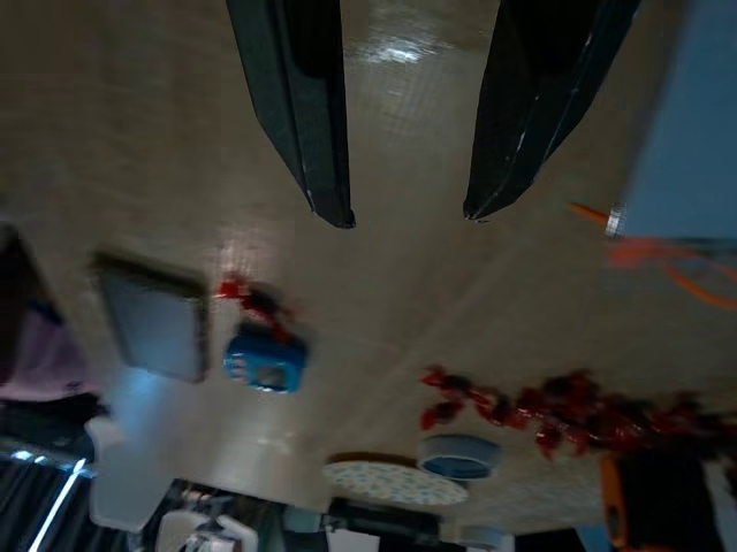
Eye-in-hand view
[request] Range to point 133,29?
1: 0.280 m 2: 0.160 m
[reply] 2
[request] Range to point 643,351?
1: 0.169 m 2: 0.275 m 3: 0.450 m
[reply] 2
[request] Range to point 714,289?
1: 0.400 m 2: 0.219 m
[reply] 2
[request] Range to point 525,317?
1: 0.267 m 2: 1.413 m 3: 0.811 m 4: 0.465 m
[reply] 1
[request] Range to point 486,461?
1: 0.448 m 2: 1.356 m 3: 0.258 m 4: 0.780 m
[reply] 1
